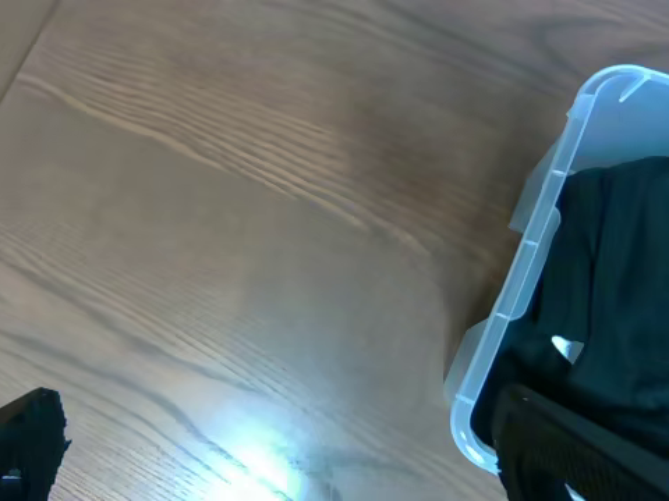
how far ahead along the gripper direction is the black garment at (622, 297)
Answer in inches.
It's 9 in.
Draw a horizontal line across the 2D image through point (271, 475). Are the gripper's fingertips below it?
No.
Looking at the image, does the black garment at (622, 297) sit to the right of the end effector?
Yes
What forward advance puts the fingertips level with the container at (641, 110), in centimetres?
About 26 cm, forward only.
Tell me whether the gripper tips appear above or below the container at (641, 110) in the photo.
The gripper tips appear below the container at (641, 110) in the photo.
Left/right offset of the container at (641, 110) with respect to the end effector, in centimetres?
From here, 27 cm right.
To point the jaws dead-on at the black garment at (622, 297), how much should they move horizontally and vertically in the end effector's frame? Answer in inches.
Shift 10 in right and 4 in down.
